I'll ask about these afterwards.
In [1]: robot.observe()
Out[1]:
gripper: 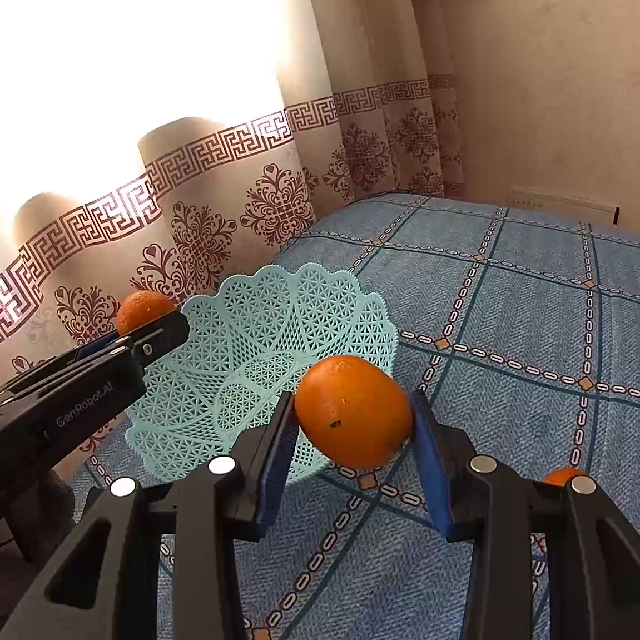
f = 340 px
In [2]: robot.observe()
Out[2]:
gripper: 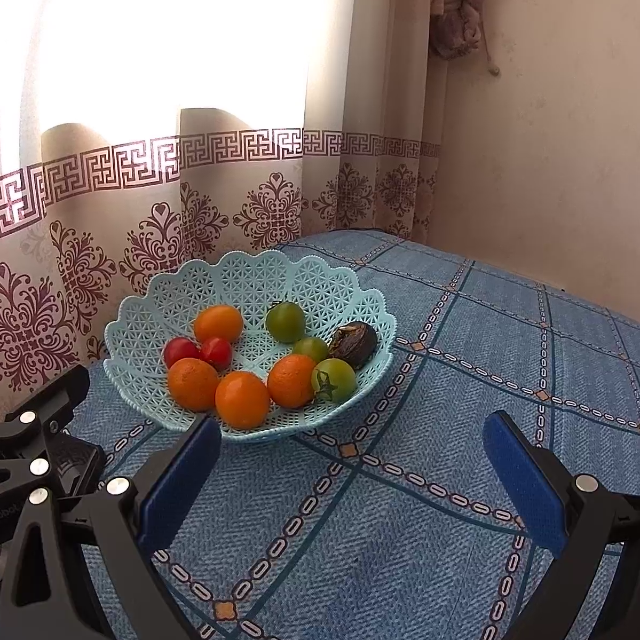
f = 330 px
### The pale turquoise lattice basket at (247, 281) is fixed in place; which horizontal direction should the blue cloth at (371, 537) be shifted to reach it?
left

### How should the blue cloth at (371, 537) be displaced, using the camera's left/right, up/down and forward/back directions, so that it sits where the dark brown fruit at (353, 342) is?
0.9 cm to the left, 10.4 cm up, 7.5 cm forward

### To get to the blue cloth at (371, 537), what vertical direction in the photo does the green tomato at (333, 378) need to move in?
down

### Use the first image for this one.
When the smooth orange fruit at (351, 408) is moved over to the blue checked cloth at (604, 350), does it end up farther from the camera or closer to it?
farther

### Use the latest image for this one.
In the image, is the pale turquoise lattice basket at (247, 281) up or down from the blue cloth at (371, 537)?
up

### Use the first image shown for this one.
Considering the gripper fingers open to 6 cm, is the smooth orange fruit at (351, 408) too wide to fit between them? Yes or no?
no

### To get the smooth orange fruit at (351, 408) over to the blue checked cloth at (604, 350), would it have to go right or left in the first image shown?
right

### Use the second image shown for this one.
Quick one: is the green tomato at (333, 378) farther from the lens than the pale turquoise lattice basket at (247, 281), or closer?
closer

